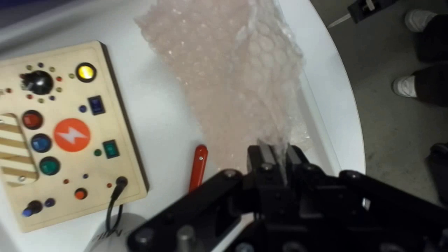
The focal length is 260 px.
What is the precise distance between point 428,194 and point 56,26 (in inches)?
68.37

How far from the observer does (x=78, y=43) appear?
1.059 feet

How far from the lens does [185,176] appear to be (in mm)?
353

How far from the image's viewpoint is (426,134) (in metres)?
1.328

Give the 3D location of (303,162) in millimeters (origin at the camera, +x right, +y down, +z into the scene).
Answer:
(43, 19, 136)

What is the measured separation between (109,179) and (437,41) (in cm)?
140.3

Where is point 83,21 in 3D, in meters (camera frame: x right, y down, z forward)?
(-0.174, -0.130, 0.319)

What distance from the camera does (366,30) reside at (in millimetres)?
1230

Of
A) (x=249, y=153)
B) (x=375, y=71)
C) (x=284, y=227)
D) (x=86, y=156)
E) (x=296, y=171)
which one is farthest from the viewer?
(x=375, y=71)

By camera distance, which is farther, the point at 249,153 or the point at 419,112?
the point at 419,112

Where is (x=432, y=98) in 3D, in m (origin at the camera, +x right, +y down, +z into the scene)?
(0.925, -0.126, 1.135)

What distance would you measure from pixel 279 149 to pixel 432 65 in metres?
1.516

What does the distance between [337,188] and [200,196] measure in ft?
0.183

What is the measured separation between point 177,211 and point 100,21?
12.24 inches

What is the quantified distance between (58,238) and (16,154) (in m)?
0.121

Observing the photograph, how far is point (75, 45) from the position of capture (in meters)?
0.302

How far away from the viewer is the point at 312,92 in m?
0.348

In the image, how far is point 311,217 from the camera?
0.329ft

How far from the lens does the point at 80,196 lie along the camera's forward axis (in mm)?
318

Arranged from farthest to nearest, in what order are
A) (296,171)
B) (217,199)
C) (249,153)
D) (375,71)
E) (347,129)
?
(375,71) → (347,129) → (249,153) → (296,171) → (217,199)

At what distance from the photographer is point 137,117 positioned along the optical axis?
340 millimetres

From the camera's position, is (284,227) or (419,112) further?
(419,112)
